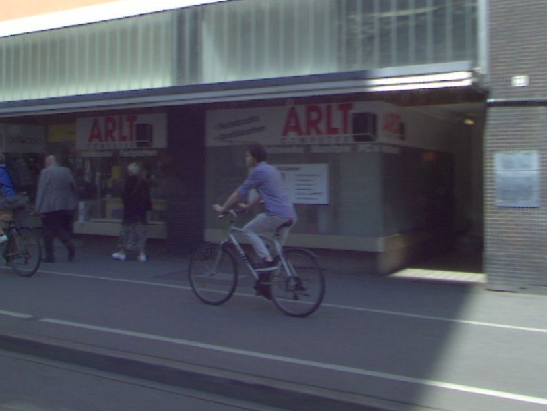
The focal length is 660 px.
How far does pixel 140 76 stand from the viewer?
1283 centimetres

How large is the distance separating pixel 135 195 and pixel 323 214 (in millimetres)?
3245

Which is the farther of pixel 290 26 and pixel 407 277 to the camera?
pixel 290 26

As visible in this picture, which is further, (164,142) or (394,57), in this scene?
(164,142)

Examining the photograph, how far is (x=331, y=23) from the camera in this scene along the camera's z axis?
1110 centimetres

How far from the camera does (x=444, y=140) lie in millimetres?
12983

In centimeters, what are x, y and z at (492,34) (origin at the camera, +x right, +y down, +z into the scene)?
(295, -223, 900)

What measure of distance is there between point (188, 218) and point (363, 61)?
395 cm

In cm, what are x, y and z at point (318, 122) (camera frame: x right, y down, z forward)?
(69, -125, 1032)

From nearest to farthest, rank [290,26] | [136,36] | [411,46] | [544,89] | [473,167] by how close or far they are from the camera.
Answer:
1. [544,89]
2. [411,46]
3. [290,26]
4. [136,36]
5. [473,167]

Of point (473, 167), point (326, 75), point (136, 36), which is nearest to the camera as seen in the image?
point (326, 75)

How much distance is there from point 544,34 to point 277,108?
4018 millimetres

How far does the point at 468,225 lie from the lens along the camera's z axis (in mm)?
15173

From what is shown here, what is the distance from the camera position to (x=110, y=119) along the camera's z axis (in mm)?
12317

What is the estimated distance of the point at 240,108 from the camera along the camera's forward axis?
10.9 m

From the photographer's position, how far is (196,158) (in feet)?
37.3

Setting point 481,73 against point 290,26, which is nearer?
point 481,73

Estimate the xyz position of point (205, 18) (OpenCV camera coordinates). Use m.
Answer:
(-1.19, -3.13, 11.28)

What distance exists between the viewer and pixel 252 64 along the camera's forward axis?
11.1m

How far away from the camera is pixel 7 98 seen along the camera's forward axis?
1352 cm

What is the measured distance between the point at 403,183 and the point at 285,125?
2069mm

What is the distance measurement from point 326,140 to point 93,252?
4967 millimetres

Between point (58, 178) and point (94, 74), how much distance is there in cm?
339
